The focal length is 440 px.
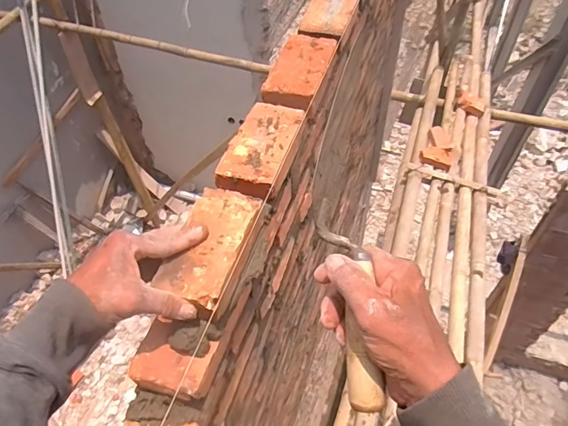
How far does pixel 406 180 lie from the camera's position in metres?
1.727

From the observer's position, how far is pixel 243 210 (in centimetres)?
49.4

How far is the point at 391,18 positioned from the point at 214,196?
1005mm

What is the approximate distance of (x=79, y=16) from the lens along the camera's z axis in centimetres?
230.8

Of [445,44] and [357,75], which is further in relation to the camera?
[445,44]

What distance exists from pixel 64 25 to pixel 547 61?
2.412 m

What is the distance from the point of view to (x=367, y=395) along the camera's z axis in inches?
13.19

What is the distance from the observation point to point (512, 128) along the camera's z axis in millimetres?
2513

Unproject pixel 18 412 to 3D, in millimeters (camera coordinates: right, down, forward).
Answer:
(-203, 153, 335)

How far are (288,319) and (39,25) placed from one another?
2.132 m

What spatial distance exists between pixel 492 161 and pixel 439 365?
259.2cm

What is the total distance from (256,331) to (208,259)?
207 millimetres

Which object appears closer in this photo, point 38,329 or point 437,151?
point 38,329

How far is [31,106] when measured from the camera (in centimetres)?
247.4

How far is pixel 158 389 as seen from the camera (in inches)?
17.37

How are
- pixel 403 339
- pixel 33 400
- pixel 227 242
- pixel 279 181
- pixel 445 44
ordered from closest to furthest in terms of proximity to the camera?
pixel 403 339 → pixel 33 400 → pixel 227 242 → pixel 279 181 → pixel 445 44

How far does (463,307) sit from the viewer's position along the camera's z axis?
144.0 centimetres

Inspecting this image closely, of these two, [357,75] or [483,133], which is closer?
[357,75]

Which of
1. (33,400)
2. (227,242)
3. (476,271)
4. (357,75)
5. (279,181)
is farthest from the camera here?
(476,271)

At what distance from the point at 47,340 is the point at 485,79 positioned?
2037 mm

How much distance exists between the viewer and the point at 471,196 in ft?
5.503

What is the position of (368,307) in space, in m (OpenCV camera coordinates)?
(0.059, 0.067, 0.309)

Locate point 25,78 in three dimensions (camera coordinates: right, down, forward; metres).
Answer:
(-1.365, -0.710, 2.323)
